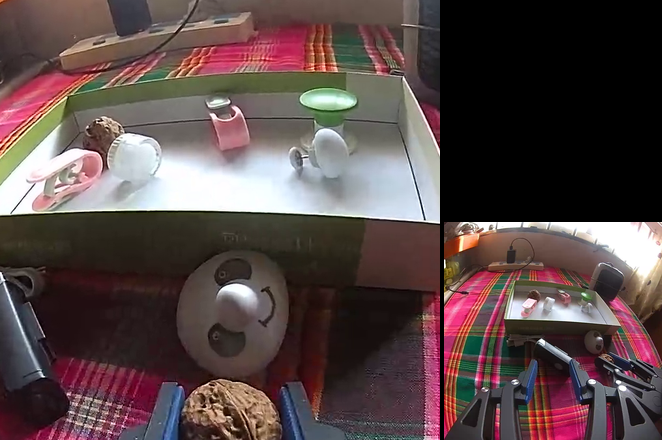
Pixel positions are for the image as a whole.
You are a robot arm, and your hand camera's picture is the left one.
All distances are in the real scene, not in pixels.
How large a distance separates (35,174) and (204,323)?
145 mm

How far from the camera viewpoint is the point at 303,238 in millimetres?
141

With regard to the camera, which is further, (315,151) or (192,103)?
(192,103)

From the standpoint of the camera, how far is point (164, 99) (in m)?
0.276

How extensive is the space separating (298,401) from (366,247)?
0.063 metres

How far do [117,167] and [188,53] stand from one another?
276 mm

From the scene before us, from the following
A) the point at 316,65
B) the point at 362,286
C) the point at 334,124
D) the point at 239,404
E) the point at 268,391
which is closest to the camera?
the point at 239,404

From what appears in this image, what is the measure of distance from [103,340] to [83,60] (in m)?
0.461

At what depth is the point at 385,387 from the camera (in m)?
0.119

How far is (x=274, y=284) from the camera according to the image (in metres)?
0.134

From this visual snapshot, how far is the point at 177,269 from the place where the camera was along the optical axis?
16.7 centimetres

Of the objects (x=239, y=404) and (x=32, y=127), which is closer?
(x=239, y=404)

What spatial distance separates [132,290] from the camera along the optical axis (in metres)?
0.170

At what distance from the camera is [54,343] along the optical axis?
0.508 ft

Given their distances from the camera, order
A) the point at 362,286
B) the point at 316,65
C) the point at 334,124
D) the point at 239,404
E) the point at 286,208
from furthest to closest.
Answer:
the point at 316,65, the point at 334,124, the point at 286,208, the point at 362,286, the point at 239,404

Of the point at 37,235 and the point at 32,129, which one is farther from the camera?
the point at 32,129

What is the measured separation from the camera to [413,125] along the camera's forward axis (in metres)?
0.205

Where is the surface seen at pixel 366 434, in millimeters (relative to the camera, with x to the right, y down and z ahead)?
(47, 66, 107)

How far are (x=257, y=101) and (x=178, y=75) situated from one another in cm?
14.5

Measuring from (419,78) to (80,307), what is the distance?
0.269m

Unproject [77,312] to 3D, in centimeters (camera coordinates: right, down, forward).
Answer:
(-6.3, 3.9, 16.6)

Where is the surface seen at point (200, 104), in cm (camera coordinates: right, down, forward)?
(-1.4, -8.1, 27.4)

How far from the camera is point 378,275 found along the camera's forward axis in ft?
0.474
